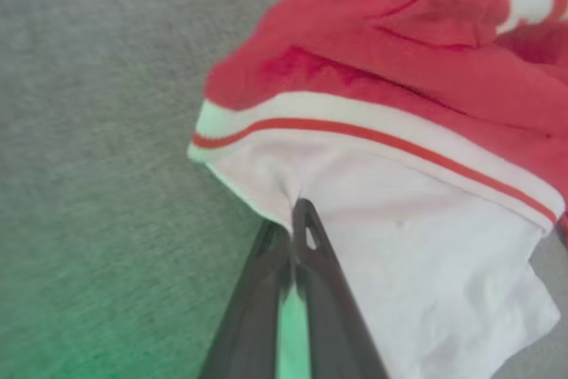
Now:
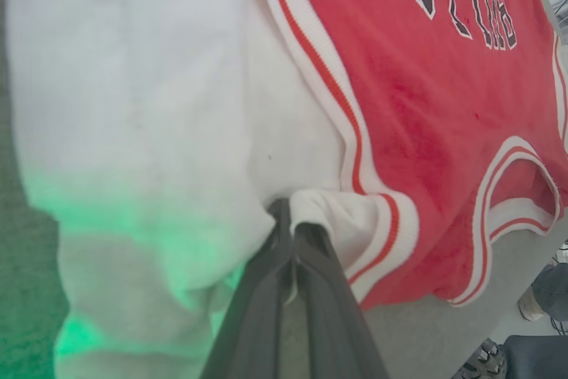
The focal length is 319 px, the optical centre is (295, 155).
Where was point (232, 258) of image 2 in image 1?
out of view
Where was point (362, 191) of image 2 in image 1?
out of view
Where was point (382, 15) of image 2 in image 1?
out of view
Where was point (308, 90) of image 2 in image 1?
out of view
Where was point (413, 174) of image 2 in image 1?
out of view
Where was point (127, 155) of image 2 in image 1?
out of view
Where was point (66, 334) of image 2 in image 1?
out of view
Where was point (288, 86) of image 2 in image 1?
out of view
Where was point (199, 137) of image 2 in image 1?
out of view
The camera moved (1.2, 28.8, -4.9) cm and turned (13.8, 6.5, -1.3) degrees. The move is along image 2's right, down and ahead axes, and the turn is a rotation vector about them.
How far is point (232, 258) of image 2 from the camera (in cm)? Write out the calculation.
In image 1: out of view, so can't triangulate
Estimated depth ≈ 7.9 cm
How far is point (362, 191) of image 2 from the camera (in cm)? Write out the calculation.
In image 1: out of view, so can't triangulate
Estimated depth ≈ 12.1 cm
